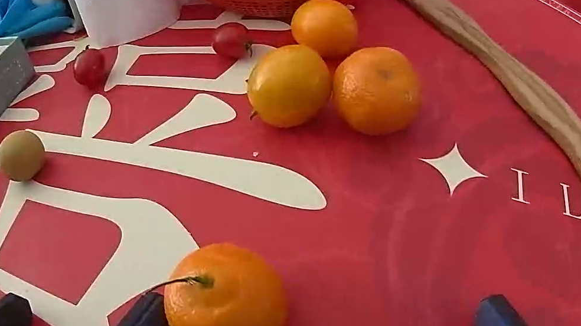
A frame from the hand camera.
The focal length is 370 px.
(1) Which is physically smaller: the orange seen at (x=375, y=93), or the small red round fruit seen at (x=231, y=38)?
[1] the small red round fruit
[2] the orange
Solution: 1
(2) State whether the small red round fruit seen at (x=231, y=38) lies to the right or left of the orange seen at (x=375, y=93) as seen in the image.
[1] right
[2] left
Solution: 2
(3) Considering only the image's vertical axis, to reach the small red round fruit seen at (x=231, y=38), which way does the orange seen at (x=375, y=93) need to move?
[1] up
[2] down
Solution: 1
